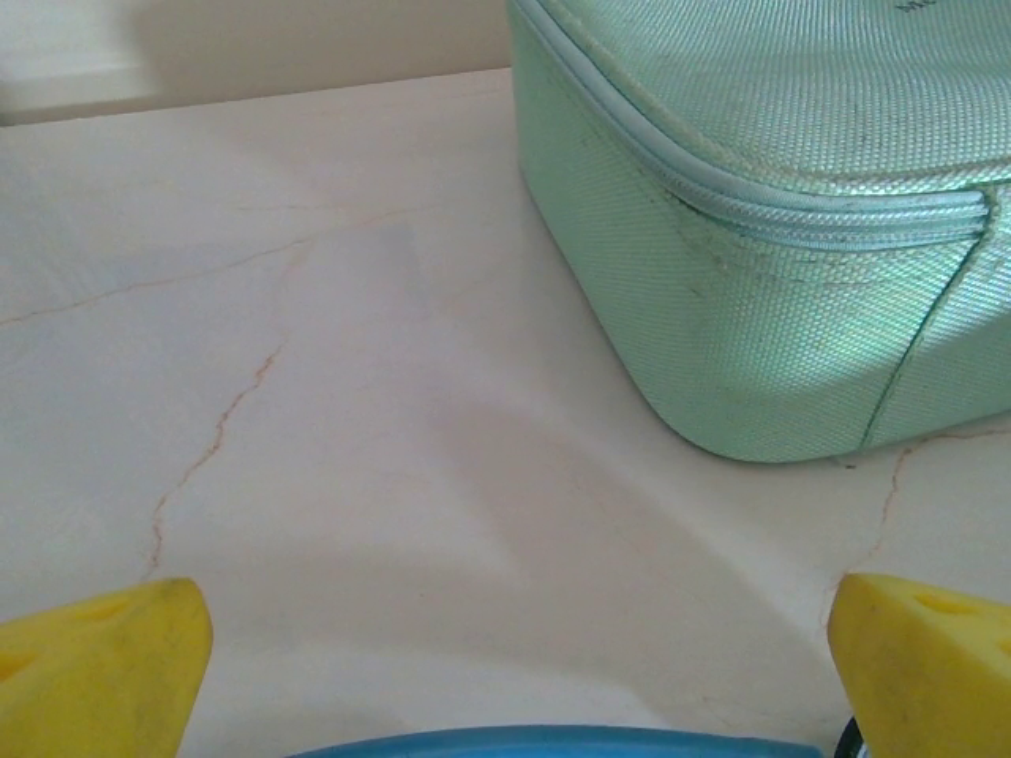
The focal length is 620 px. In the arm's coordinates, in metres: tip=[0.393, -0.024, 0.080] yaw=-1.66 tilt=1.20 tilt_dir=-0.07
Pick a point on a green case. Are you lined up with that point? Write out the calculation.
Green case: pixel (759, 206)
Spot straight below the gripper: (531, 715)
Offset right in the picture ~ 0.053 m
Offset up in the picture ~ 0.075 m
Picture right, in the arm's axes = (cos(yaw), sin(yaw)) = (cos(-1.66), sin(-1.66)) = (-0.089, -0.996)
Picture up, in the arm's axes = (-sin(yaw), cos(yaw)) = (0.996, -0.089)
Move = offset right * picture right + offset up * picture up = 0.053 * (-0.089, -0.996) + 0.075 * (0.996, -0.089) = (0.070, -0.059) m
Goal = tip + move = (0.393, -0.024) + (0.070, -0.059) = (0.463, -0.083) m
Length of the move = sqrt(0.070**2 + (-0.059)**2) = 0.092 m
Lined up (within 0.02 m)? 0.092 >= 0.02, so no
